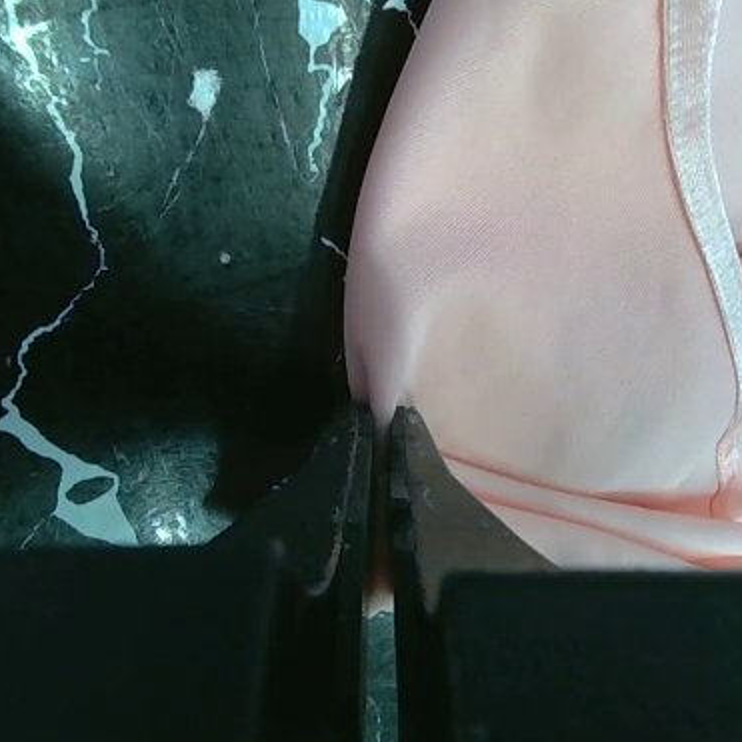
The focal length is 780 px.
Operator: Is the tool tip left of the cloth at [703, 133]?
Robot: yes
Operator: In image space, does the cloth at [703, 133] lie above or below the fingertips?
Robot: above
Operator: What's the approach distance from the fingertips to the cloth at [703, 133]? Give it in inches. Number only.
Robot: 2.5
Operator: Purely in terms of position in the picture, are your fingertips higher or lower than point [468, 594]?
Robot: higher
